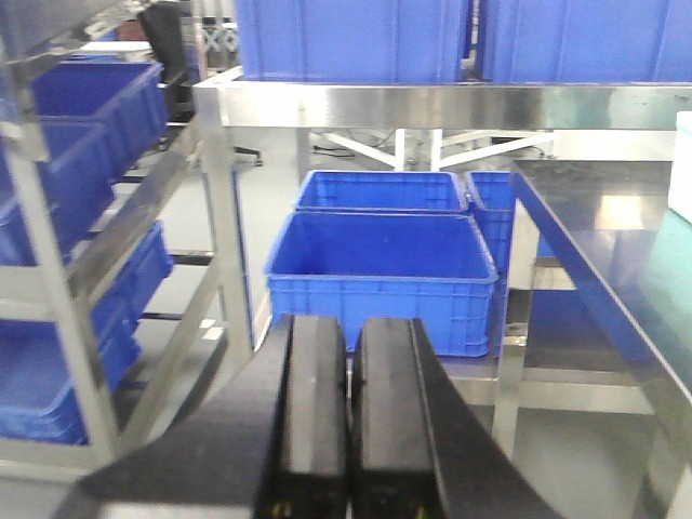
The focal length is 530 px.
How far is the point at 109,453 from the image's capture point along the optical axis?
1018 mm

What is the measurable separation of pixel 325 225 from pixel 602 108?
0.637 meters

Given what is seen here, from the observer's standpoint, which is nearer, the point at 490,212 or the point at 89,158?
the point at 89,158

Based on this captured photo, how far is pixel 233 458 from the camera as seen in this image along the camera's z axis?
6.6 cm

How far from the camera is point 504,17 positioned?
740 mm

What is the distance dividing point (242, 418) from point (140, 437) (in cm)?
117.5

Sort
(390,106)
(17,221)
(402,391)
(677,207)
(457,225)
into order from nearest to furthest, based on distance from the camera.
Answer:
1. (402,391)
2. (677,207)
3. (390,106)
4. (17,221)
5. (457,225)

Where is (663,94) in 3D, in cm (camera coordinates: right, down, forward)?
(43.4, -18.8, 70.5)

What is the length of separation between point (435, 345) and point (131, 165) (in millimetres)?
754

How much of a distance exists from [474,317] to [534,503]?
0.919m

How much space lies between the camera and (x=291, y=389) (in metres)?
0.090

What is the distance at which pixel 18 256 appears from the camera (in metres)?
0.861

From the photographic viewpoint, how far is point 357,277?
936 millimetres

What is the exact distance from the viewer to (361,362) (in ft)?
0.322

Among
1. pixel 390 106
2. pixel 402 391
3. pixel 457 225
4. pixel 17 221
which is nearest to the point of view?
pixel 402 391

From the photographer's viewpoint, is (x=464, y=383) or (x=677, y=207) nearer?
(x=677, y=207)

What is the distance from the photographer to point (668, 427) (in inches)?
14.16

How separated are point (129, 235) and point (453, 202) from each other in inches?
32.11

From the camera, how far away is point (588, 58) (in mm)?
754

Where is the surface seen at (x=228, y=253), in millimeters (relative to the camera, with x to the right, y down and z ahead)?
(-165, 25, 863)

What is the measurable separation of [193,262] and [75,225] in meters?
0.617

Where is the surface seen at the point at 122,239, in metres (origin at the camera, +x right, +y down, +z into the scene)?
(-0.398, 0.003, 1.029)

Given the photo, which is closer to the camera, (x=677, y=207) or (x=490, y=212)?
(x=677, y=207)
